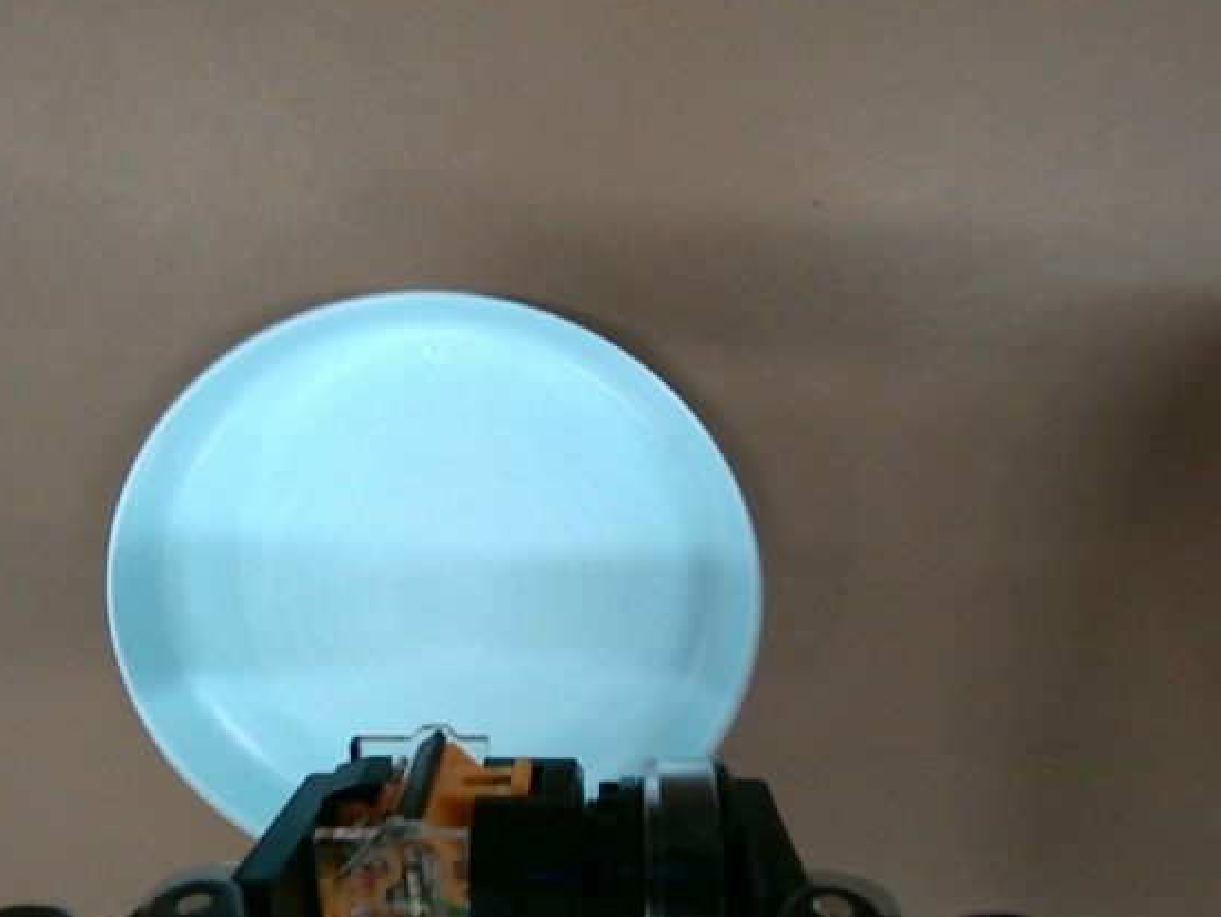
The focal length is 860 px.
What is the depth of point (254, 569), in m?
0.251
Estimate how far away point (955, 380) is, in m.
0.256
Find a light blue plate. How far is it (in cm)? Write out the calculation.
Position in the image: (427, 507)
Edge pixels: (108, 595), (743, 502)
Span in the image = √((743 - 108)² + (595 - 502)²) = 642 px
Actual span ≈ 17.8 cm
Distance = focal length · actual span / span in the image = 860 · 17.8 / 642 = 23.8 cm
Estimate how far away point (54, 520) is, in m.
0.245
